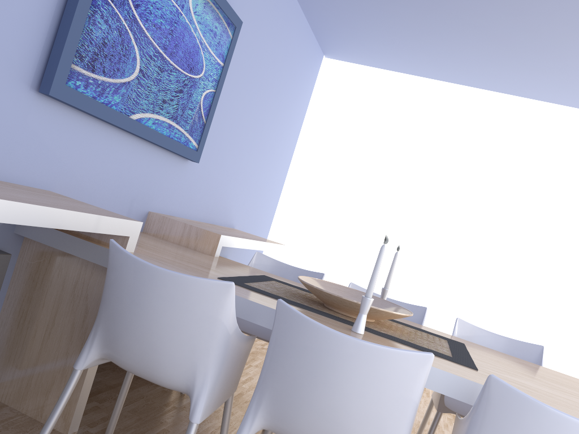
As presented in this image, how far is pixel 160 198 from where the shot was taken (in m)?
2.88

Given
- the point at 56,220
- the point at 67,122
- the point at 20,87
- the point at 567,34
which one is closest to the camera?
the point at 56,220

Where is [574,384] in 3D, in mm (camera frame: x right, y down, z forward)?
(1167, 686, 2051)

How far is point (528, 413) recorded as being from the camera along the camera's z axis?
1174 millimetres

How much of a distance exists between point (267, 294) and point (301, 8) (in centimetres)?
293

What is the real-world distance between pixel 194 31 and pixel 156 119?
51cm

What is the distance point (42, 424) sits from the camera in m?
1.90

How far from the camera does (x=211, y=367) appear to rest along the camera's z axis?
1479mm

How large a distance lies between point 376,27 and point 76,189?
277 cm

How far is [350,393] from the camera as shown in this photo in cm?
129

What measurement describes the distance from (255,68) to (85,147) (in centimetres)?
169

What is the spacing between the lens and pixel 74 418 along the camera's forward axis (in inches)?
74.3

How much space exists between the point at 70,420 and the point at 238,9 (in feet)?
8.00

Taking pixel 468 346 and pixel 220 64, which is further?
pixel 220 64

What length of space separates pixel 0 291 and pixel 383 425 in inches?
61.5

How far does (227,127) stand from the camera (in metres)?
3.41

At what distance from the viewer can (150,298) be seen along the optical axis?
4.77ft

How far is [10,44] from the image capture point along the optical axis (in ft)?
5.62

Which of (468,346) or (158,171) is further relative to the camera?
(158,171)

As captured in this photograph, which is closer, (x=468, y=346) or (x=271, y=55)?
(x=468, y=346)

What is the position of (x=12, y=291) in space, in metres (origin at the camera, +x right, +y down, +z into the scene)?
(-1.11, 0.30, 2.00)

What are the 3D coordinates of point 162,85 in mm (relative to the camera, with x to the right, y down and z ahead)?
(-626, -651, 2473)

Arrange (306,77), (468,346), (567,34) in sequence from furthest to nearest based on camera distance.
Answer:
(306,77), (567,34), (468,346)
